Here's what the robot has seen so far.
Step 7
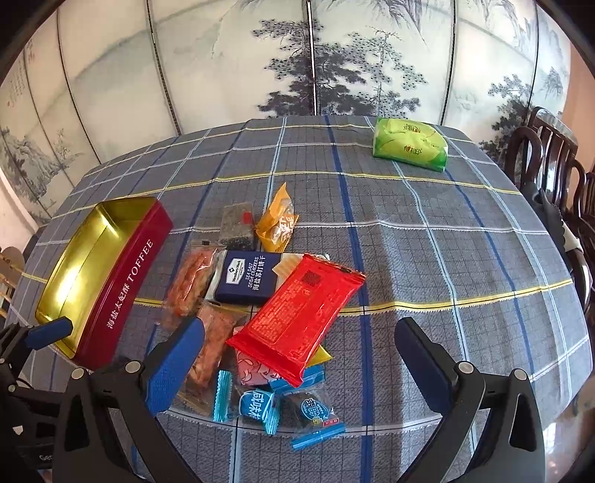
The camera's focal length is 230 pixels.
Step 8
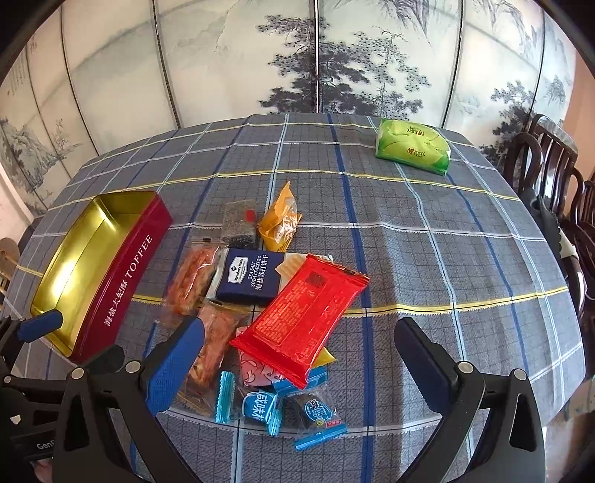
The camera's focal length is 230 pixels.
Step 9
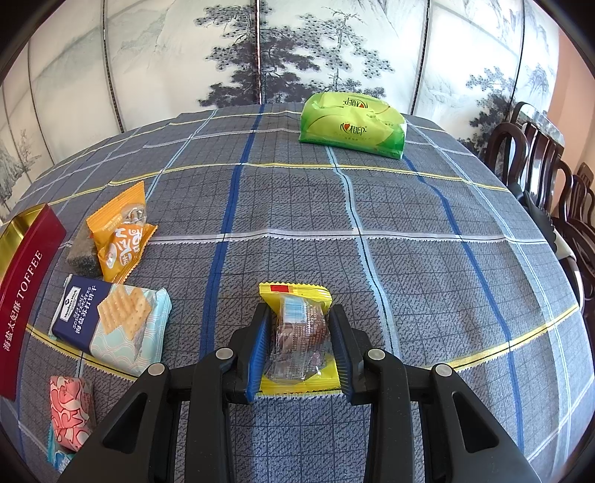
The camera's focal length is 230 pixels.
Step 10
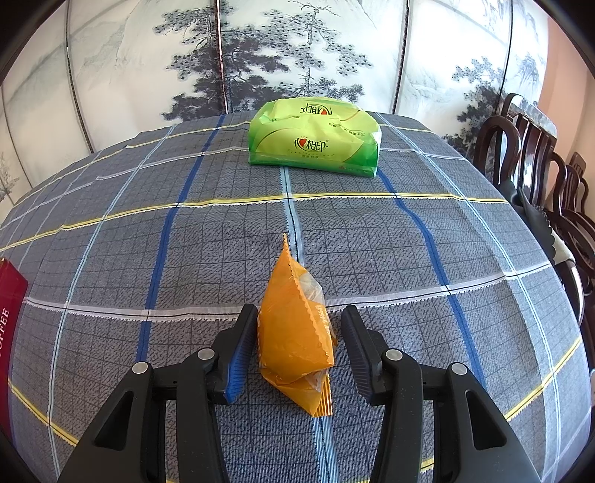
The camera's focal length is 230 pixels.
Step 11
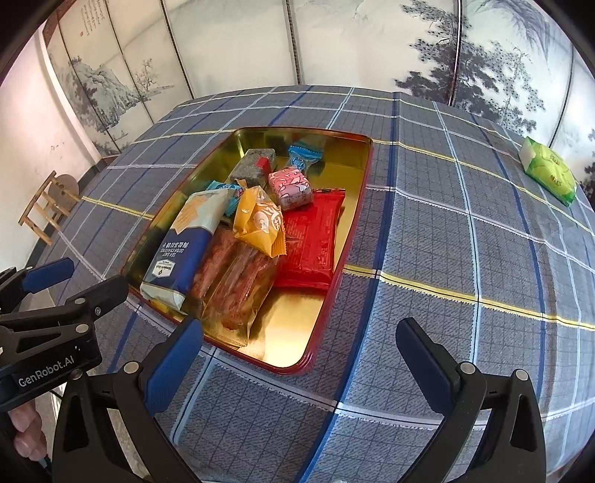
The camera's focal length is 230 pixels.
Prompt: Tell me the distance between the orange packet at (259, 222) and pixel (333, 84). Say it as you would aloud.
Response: six hundred ninety-six millimetres

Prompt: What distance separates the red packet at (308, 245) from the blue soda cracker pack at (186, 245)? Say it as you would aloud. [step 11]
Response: one hundred three millimetres

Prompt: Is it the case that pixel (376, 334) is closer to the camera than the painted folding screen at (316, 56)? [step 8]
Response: yes

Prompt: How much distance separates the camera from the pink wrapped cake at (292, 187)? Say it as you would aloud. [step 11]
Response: two hundred millimetres

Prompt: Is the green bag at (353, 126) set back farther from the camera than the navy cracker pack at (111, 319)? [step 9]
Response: yes

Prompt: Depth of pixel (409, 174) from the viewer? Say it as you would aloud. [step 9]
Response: two hundred thirty-eight millimetres

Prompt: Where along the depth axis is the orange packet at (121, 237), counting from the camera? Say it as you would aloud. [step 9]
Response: one hundred thirty-two millimetres

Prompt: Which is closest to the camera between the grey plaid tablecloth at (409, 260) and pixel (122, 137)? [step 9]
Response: the grey plaid tablecloth at (409, 260)

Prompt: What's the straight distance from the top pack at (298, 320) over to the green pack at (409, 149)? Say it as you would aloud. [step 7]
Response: three hundred twenty-nine millimetres

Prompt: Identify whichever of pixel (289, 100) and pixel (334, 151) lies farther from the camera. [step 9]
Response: pixel (289, 100)

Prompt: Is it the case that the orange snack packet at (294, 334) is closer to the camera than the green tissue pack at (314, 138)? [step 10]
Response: yes

